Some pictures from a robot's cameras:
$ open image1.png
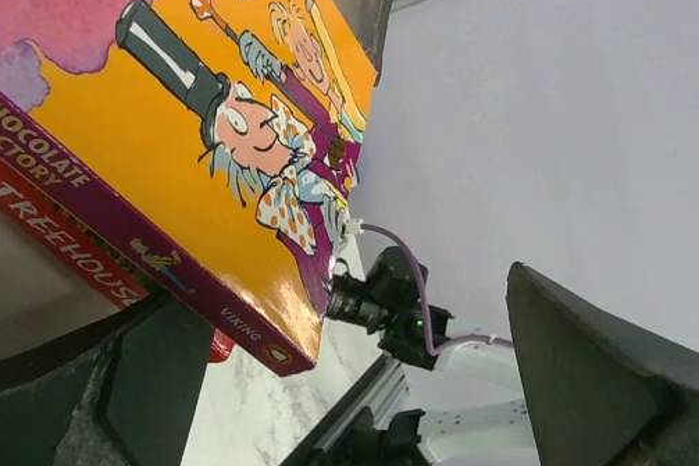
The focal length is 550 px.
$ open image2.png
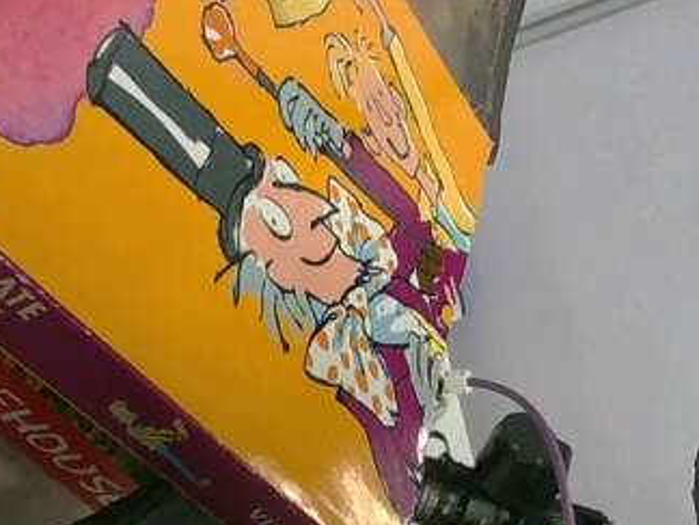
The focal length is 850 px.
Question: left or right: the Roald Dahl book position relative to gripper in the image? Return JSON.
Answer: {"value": "left"}

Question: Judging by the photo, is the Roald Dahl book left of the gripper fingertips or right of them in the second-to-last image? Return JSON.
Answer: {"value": "left"}

